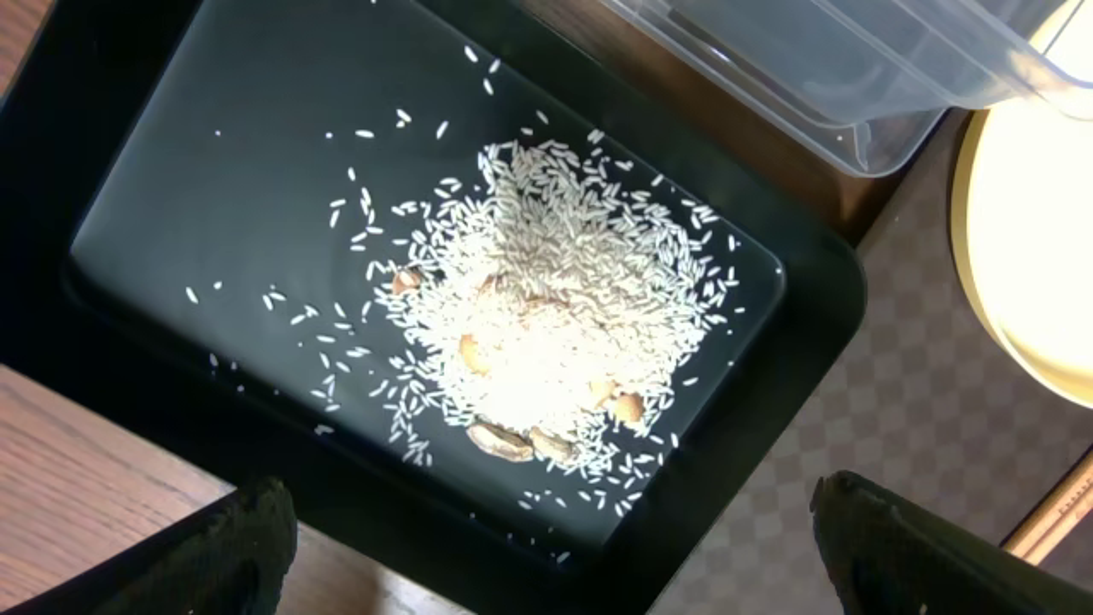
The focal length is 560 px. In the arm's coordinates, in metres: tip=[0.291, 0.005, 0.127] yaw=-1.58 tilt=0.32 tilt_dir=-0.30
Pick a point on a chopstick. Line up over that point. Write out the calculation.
Chopstick: pixel (1064, 506)
Spot straight below the gripper: (518, 343)
Gap right in the picture ≈ 0.254 m
Gap up in the picture ≈ -0.080 m
Picture right, in the arm's axes = (cos(yaw), sin(yaw)) = (cos(-1.58), sin(-1.58)) = (-0.009, -1.000)
Picture up, in the arm's axes = (-sin(yaw), cos(yaw)) = (1.000, -0.009)
Move = gap right * picture right + gap up * picture up = 0.254 * (-0.009, -1.000) + (-0.080) * (1.000, -0.009) = (-0.082, -0.253) m
New position = tip + move = (0.291, 0.005) + (-0.082, -0.253) = (0.209, -0.248) m
Distance to move = sqrt((-0.082)^2 + (-0.253)^2) = 0.266 m
Lined up already (within 0.02 m)? 0.266 >= 0.02, so no
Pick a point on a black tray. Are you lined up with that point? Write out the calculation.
Black tray: pixel (226, 171)
Spot straight below the gripper: (518, 343)
Gap right in the picture ≈ -0.111 m
Gap up in the picture ≈ 0.066 m
Picture right, in the arm's axes = (cos(yaw), sin(yaw)) = (cos(-1.58), sin(-1.58)) = (-0.009, -1.000)
Picture up, in the arm's axes = (-sin(yaw), cos(yaw)) = (1.000, -0.009)
Move = gap right * picture right + gap up * picture up = -0.111 * (-0.009, -1.000) + 0.066 * (1.000, -0.009) = (0.067, 0.110) m
New position = tip + move = (0.291, 0.005) + (0.067, 0.110) = (0.358, 0.115) m
Distance to move = sqrt(0.067^2 + 0.110^2) = 0.129 m
Lined up (within 0.02 m)? 0.129 >= 0.02, so no
